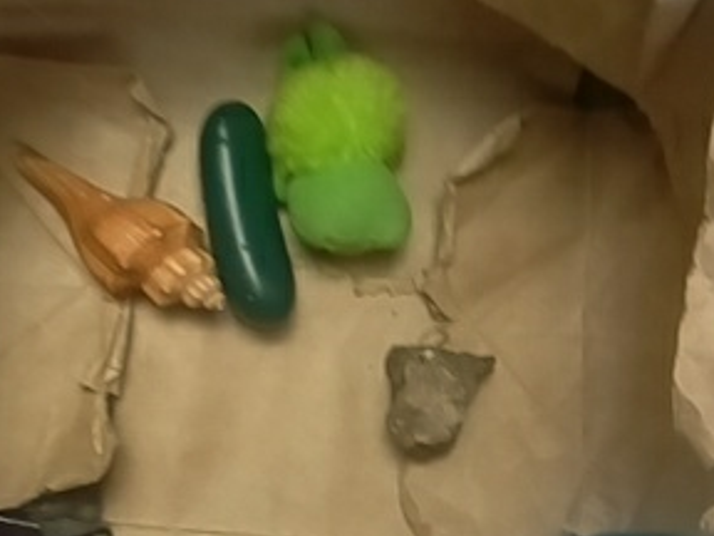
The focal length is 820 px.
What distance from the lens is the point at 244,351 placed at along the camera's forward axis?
272mm

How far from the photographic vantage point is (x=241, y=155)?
259 millimetres

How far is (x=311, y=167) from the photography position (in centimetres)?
25.6

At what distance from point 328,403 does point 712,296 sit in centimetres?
12.7

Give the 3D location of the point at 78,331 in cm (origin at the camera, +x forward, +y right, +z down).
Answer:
(25.9, -9.0, 2.0)

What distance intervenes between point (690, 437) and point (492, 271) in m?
0.109

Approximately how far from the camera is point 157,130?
0.892ft

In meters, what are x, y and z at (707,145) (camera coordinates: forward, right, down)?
(0.192, 0.076, -0.027)

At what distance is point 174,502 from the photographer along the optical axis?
259 millimetres

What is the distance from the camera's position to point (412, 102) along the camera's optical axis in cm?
29.0

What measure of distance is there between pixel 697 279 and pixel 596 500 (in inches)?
4.44

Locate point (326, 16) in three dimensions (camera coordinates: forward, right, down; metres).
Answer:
(0.277, -0.010, -0.083)

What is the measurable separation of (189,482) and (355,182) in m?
0.110

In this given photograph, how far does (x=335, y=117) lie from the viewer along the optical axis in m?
0.255

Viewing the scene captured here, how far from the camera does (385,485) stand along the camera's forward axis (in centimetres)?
27.3

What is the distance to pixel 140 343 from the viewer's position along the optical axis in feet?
0.865

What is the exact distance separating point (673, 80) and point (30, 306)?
0.649 feet

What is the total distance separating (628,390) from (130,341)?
16.1cm
